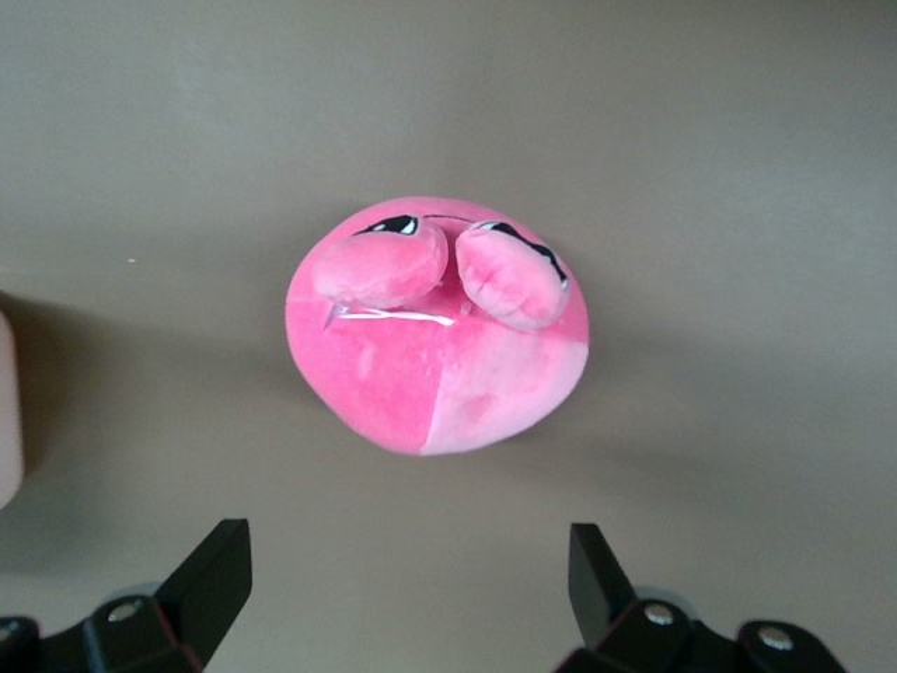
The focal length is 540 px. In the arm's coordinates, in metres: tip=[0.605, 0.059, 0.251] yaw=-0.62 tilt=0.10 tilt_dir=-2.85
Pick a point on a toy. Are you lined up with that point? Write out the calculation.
Toy: pixel (10, 431)
Where the gripper would land: (442, 409)
Error right in the image: about -0.350 m
Error up in the image: about -0.061 m
Image right, in the arm's axes = (cos(yaw), sin(yaw)) = (cos(-0.62), sin(-0.62)) = (0.814, -0.581)
Image up, in the arm's axes = (-sin(yaw), cos(yaw)) = (0.581, 0.814)
Move = error right * image right + error up * image up = -0.350 * (0.814, -0.581) + (-0.061) * (0.581, 0.814) = (-0.320, 0.154) m
New position = tip + move = (0.605, 0.059) + (-0.320, 0.154) = (0.285, 0.213) m
Length of the move = sqrt((-0.320)^2 + 0.154^2) = 0.355 m
Lined up (within 0.02 m)? 0.355 >= 0.02, so no
